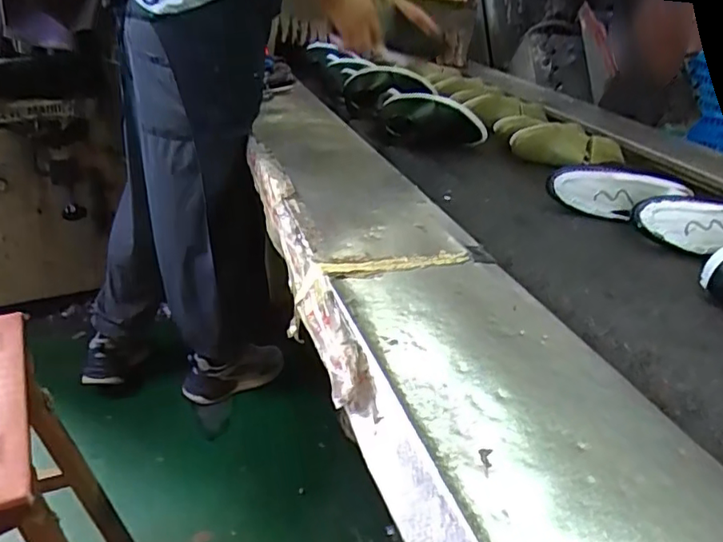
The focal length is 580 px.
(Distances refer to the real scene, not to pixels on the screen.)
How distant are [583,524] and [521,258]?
1.705 ft

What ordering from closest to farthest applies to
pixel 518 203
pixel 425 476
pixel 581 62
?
pixel 425 476
pixel 518 203
pixel 581 62

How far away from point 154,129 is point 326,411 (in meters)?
0.785

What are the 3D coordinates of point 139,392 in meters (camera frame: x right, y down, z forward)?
(-0.547, 0.299, 1.439)

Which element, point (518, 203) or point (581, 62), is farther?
point (581, 62)

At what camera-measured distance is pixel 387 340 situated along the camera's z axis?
57.6 cm

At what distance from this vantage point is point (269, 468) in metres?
1.296

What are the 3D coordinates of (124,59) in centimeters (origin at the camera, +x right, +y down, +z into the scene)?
(-45.2, -40.3, 111.2)

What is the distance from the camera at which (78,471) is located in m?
0.956

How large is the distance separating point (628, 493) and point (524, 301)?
0.880 feet

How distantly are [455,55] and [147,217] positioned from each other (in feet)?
5.157

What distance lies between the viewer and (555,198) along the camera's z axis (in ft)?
3.545

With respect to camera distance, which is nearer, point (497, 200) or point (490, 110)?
point (497, 200)

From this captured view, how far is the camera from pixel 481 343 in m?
0.571

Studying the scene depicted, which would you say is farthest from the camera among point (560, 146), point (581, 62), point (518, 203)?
point (581, 62)

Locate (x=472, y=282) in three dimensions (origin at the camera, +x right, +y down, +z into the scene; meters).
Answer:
(0.131, 0.014, 0.693)

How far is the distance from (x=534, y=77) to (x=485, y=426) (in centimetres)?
233.6

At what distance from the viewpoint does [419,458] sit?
423mm

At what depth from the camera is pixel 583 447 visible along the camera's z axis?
1.489 ft

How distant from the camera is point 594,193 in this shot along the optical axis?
1047 mm

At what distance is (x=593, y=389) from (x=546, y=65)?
2283 mm

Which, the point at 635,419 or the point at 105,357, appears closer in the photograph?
the point at 635,419

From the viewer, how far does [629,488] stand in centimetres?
41.7
